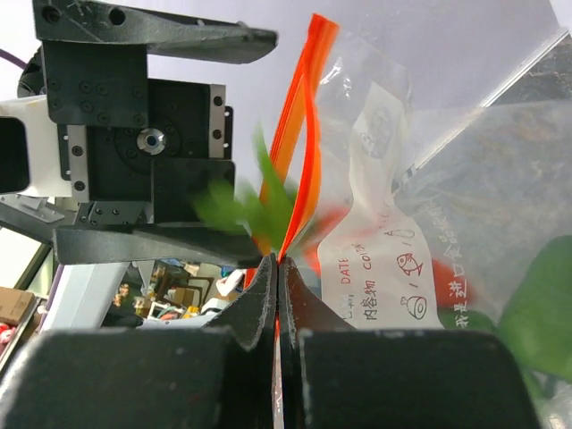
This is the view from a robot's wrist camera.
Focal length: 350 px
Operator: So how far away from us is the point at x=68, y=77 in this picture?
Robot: 182 mm
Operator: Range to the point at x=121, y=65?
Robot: 187 mm
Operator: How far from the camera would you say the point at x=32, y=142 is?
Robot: 201 mm
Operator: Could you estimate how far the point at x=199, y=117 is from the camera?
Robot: 221 mm
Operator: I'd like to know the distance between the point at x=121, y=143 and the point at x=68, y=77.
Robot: 43 mm
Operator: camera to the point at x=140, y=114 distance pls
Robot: 195 mm
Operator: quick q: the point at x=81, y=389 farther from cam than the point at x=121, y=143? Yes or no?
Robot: No
